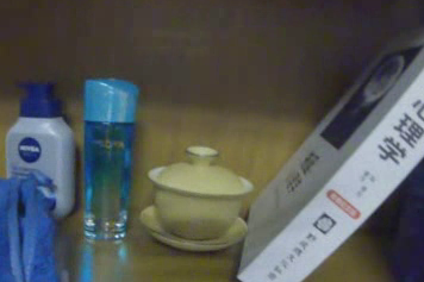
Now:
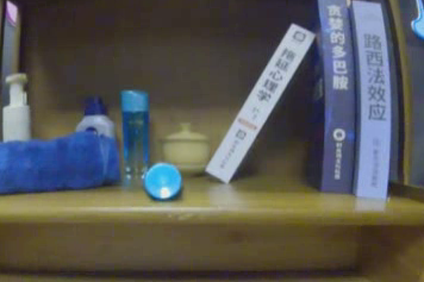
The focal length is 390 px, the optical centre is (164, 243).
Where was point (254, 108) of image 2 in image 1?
[366, 174]
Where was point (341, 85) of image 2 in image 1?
out of view
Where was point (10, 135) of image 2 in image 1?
out of view
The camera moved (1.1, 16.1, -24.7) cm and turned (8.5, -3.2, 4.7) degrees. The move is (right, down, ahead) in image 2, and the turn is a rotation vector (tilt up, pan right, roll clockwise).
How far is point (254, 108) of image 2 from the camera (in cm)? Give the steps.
Match in image 1: (366, 174)
Lens distortion: too large to triangulate
Estimated depth ≈ 43.4 cm
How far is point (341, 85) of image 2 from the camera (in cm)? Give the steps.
Match in image 1: out of view, so can't triangulate
Estimated depth ≈ 35.4 cm
